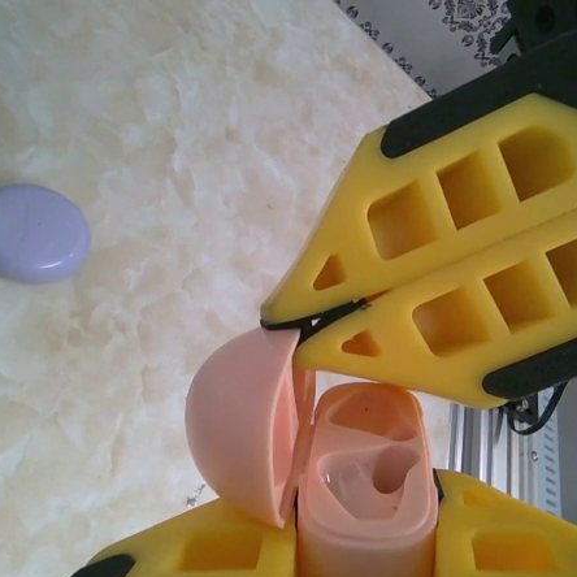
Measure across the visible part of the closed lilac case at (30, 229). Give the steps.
Physical size ≈ 4.8 cm
Opposite edges: (30, 185), (30, 283)
Size in pixels = 283 - 185 = 98 px
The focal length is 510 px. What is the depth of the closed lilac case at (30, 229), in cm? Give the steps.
Depth = focal length · physical size / size in pixels = 510 · 4.8 / 98 = 25.0 cm
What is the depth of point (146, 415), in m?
0.265
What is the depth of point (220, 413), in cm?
6.9
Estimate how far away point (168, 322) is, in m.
0.289
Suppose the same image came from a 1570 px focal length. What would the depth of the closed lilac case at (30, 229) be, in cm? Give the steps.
Depth = focal length · physical size / size in pixels = 1570 · 4.8 / 98 = 76.9 cm
